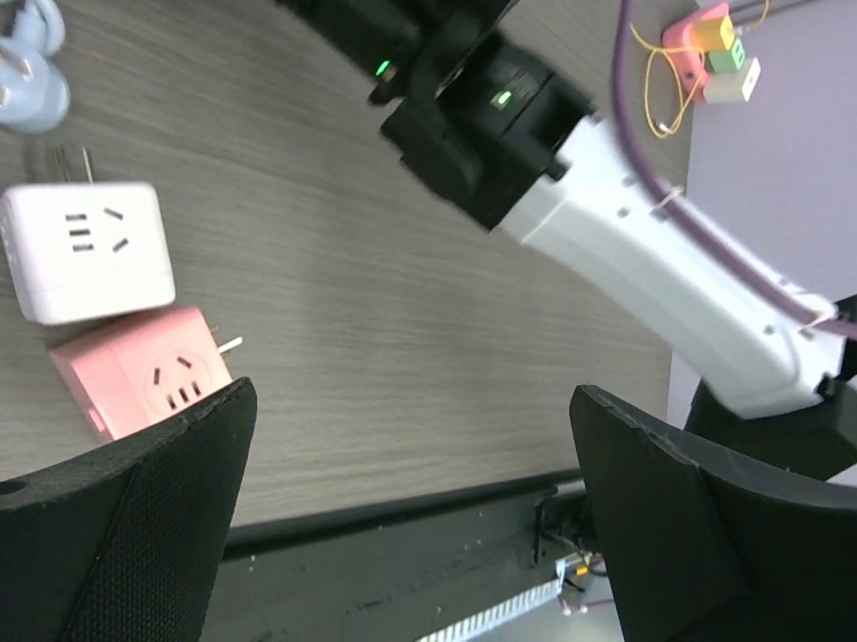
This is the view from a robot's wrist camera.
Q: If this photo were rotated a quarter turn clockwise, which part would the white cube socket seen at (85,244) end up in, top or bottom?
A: top
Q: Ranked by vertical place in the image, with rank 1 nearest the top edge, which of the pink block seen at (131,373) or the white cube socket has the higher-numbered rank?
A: the pink block
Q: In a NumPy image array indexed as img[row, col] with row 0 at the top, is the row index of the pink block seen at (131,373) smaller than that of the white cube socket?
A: no
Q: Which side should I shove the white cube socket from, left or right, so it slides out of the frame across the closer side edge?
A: right
